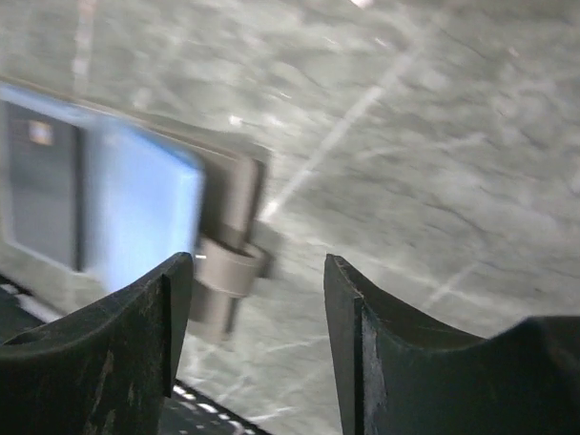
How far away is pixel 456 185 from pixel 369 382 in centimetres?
10.0

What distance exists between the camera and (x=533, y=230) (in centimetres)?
15.5

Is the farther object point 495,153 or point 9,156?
point 9,156

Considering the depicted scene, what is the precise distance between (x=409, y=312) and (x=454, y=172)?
3.26 inches

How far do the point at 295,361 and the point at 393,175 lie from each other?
110 mm

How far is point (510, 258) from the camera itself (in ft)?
0.530

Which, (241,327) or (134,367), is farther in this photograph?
(241,327)

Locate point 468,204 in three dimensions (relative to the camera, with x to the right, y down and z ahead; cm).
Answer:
(6.8, -0.5, 15.9)

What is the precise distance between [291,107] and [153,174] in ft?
0.232

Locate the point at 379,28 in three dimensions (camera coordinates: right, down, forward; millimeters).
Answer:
(32, -68, 148)

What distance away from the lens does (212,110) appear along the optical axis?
180 mm

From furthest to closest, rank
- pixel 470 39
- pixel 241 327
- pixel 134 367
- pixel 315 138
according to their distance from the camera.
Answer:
pixel 241 327
pixel 315 138
pixel 470 39
pixel 134 367

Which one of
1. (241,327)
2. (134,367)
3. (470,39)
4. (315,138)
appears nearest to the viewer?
(134,367)

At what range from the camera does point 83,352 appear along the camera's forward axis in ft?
0.217

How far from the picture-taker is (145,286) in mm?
109

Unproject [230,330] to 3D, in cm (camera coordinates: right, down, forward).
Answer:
(-3.2, 6.0, 22.1)

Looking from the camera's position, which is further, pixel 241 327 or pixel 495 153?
pixel 241 327

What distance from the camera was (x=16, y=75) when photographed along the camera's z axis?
8.20 inches

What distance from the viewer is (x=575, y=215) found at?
14.9 centimetres

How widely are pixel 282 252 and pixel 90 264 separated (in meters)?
0.123

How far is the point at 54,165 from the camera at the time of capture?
218 mm

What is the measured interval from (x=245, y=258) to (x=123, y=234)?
0.218 feet

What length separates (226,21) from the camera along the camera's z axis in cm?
16.4
